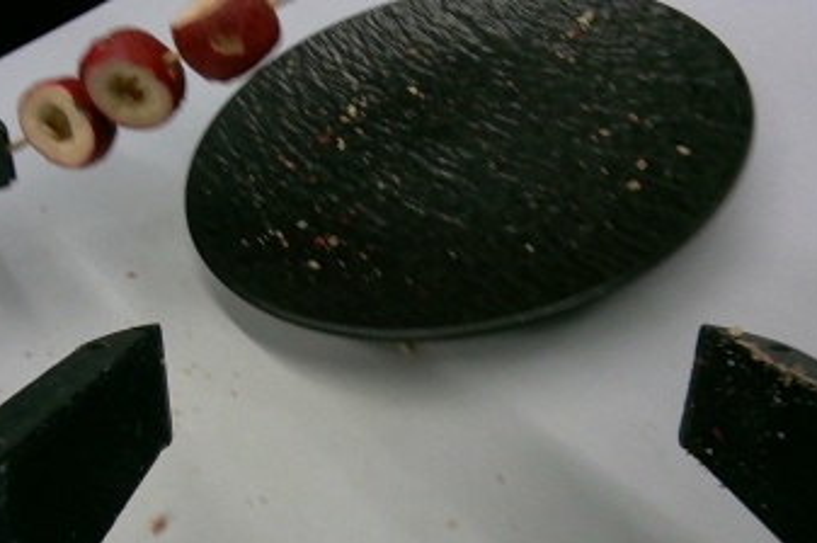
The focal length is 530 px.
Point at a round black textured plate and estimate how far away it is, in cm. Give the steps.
Pixel: (481, 151)
Opposite edges: (192, 169), (738, 169)
Size in pixels = 738 - 192 = 546 px
Real size ≈ 19.5 cm
Depth = focal length * real size / size in pixels = 530 * 19.5 / 546 = 18.9 cm
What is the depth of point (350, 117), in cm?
23.9
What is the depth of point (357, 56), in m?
0.259
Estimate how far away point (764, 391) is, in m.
0.071
